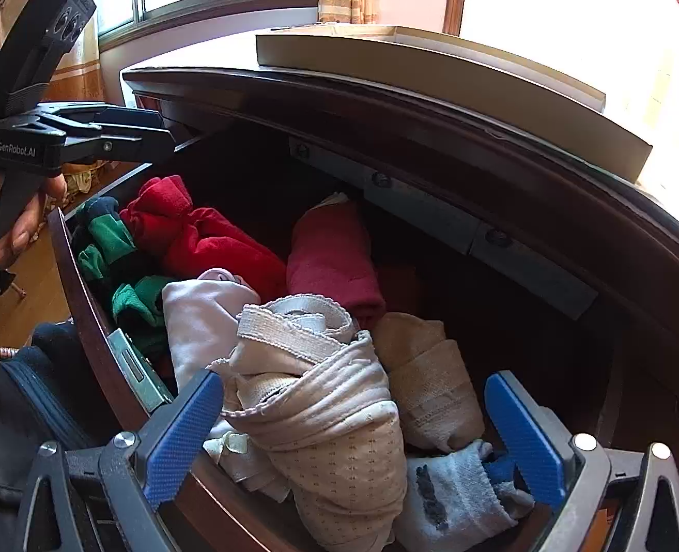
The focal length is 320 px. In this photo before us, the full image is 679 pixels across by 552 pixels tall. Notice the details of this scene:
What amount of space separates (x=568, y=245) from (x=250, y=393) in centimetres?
18.0

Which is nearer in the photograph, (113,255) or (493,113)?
(493,113)

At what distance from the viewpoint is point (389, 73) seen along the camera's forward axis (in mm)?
171

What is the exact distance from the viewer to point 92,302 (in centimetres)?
16.3

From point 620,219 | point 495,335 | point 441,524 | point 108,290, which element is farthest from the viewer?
point 495,335

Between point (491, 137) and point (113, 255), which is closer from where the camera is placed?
point (491, 137)

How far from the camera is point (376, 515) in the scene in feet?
0.438

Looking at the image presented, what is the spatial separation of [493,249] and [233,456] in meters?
0.270

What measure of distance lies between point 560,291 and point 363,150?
0.719ft

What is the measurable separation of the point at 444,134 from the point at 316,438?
163 mm

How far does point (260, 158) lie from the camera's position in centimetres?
36.1

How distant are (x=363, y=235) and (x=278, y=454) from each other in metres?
0.163

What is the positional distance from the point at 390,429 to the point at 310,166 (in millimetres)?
328

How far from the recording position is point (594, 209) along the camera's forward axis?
0.373 feet

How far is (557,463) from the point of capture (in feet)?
0.177

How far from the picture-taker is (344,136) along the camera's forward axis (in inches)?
8.04

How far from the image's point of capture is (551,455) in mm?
57

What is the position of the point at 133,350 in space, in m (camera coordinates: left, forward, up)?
(0.114, 0.145, -0.040)

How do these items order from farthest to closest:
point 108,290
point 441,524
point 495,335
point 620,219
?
point 495,335 → point 108,290 → point 441,524 → point 620,219

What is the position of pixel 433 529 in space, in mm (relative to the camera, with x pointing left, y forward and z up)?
(-53, 136, -148)

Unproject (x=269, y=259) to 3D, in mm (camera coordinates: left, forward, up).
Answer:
(51, 228, 12)

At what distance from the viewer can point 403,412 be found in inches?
7.21
